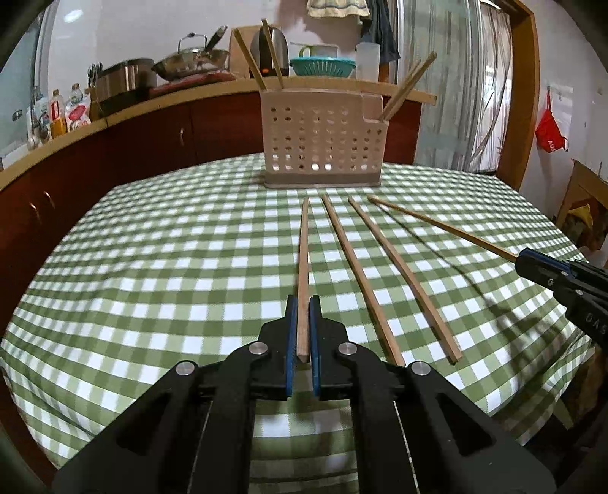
[INFO] farther of point (189,217) and point (122,287): Point (189,217)
[INFO] Euclidean point (397,167)–point (189,217): 0.398 m
[INFO] estimated depth of point (147,236): 0.243 m
[INFO] point (397,167) range from camera: 0.438 m
[INFO] closest to lens, point (348,196) or point (151,319): Point (151,319)
[INFO] point (379,127) z-depth: 0.290 m
